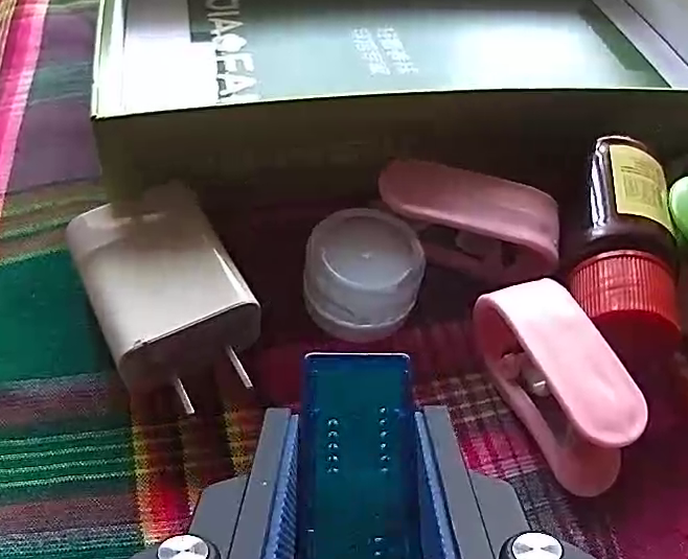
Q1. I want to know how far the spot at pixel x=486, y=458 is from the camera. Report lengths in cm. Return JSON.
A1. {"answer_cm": 13.6}

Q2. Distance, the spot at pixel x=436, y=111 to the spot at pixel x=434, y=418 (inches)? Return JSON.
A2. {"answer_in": 3.2}

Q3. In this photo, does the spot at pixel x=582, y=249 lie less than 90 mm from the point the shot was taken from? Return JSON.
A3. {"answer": false}

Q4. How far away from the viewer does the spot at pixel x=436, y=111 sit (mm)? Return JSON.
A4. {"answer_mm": 158}

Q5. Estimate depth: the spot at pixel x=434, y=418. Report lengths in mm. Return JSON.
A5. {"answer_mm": 113}

